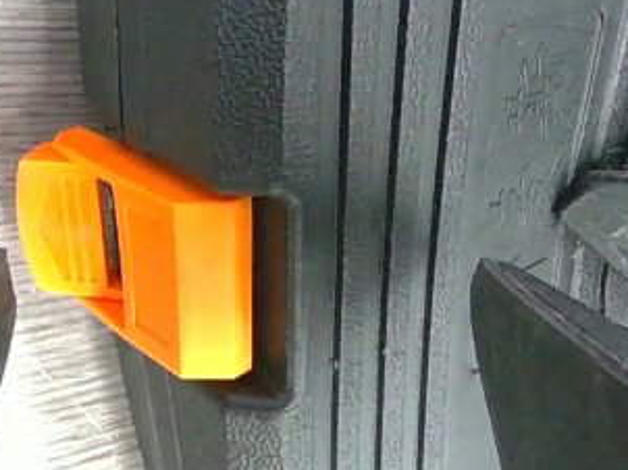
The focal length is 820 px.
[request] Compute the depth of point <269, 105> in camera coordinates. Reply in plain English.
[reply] The camera sees point <269, 105> at a depth of 119 millimeters.
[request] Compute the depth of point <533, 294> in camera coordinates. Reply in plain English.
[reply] The camera sees point <533, 294> at a depth of 125 millimeters.
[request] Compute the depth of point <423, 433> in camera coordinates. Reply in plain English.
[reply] The camera sees point <423, 433> at a depth of 180 millimeters.
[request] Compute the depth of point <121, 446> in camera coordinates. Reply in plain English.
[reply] The camera sees point <121, 446> at a depth of 224 millimeters.
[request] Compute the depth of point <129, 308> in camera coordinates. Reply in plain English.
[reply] The camera sees point <129, 308> at a depth of 146 millimeters.
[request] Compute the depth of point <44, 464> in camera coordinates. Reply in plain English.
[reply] The camera sees point <44, 464> at a depth of 210 millimeters.
